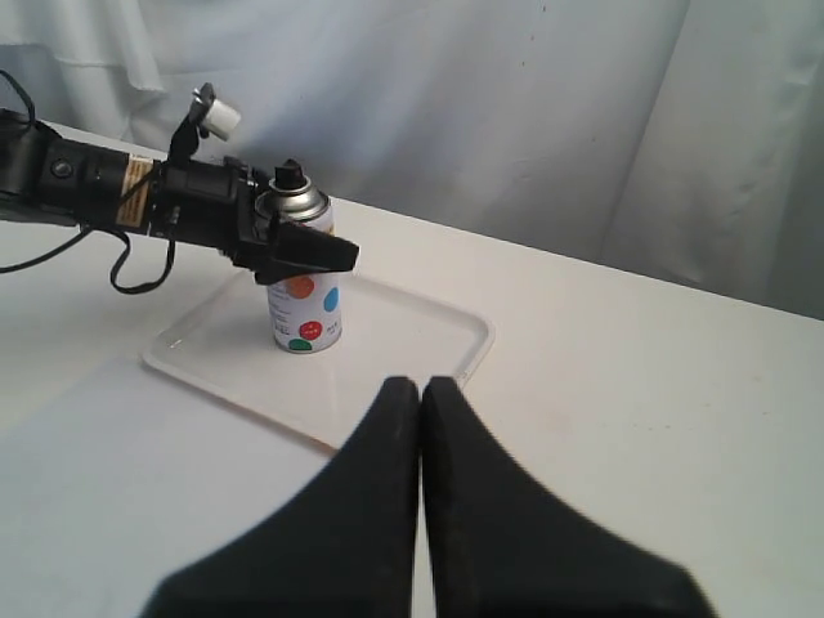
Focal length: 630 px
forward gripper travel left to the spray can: 36.8 centimeters.
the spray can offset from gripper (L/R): Left by 8.2 centimeters.
